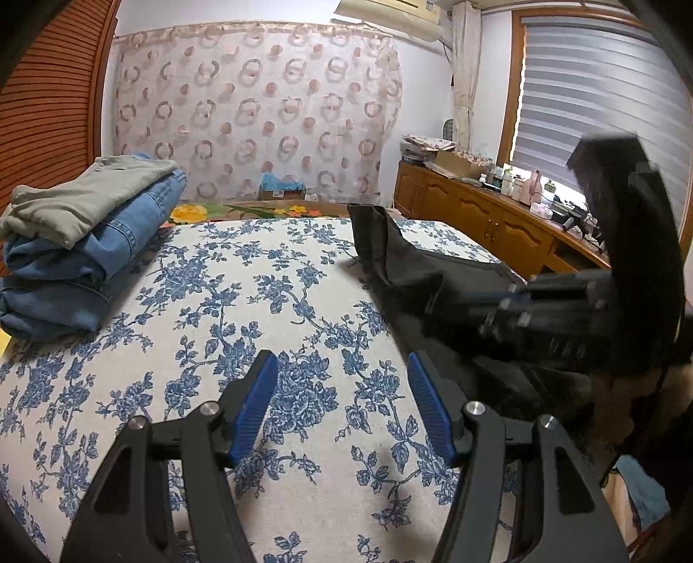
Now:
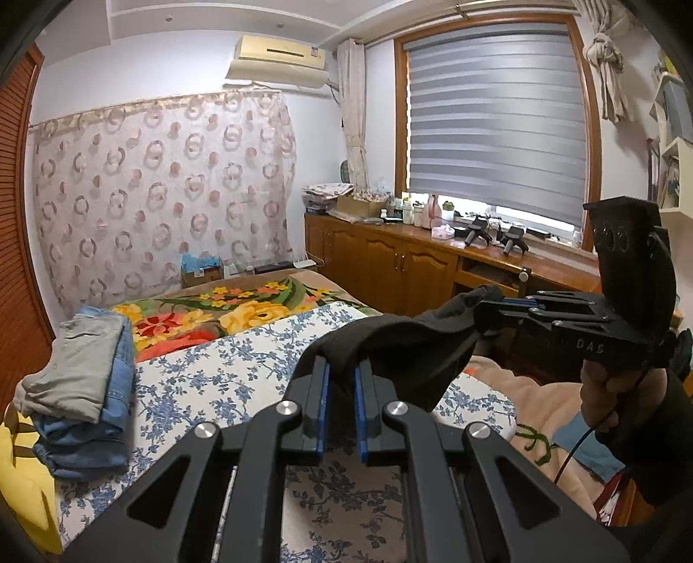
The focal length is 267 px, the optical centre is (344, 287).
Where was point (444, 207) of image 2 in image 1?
[546, 187]
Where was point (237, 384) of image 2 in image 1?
[303, 264]
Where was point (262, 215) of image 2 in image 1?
[356, 151]
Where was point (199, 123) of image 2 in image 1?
[302, 50]
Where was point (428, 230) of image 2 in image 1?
[526, 205]
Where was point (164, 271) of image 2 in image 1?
[241, 186]
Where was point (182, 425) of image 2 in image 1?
[201, 295]
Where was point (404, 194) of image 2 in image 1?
[506, 165]
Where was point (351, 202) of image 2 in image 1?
[451, 158]
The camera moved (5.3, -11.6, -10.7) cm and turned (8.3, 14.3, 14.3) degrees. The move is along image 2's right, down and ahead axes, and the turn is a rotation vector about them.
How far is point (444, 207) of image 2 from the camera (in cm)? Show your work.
Same point in image 1: (546, 187)
Lens distortion: too large to triangulate
Depth by eye ≈ 160.4 cm
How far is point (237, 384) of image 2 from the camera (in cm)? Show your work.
Same point in image 1: (303, 264)
Lens distortion: too large to triangulate
Depth by eye ≈ 37.5 cm
